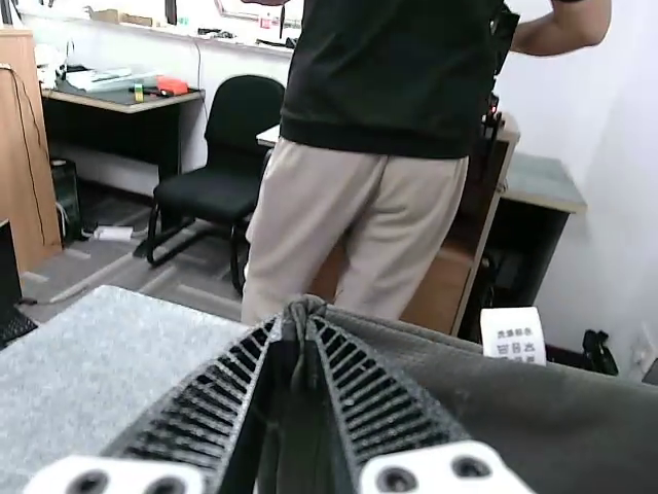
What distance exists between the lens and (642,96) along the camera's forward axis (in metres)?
1.055

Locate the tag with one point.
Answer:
[514,334]

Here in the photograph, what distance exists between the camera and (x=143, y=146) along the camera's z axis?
2.221m

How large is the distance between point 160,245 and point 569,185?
1.669 metres

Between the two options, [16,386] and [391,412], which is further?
[16,386]

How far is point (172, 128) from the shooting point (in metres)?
2.155

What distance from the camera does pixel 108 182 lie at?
2347 mm

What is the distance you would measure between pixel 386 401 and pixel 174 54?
2142mm

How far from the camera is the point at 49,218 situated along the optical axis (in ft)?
6.275

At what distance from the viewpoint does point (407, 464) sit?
72mm

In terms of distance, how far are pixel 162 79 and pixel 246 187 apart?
0.639 m

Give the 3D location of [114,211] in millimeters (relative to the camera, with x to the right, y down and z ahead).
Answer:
(-1035, -160, 2392)

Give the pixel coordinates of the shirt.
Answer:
(535, 412)

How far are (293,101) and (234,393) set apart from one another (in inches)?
25.83

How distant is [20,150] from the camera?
1.723 meters

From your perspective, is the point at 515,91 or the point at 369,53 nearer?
the point at 369,53

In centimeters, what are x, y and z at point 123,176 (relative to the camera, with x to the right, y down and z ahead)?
(-95.6, -32.8, 231.4)

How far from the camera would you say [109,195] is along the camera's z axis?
2.381 metres

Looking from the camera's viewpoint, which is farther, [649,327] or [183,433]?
[649,327]
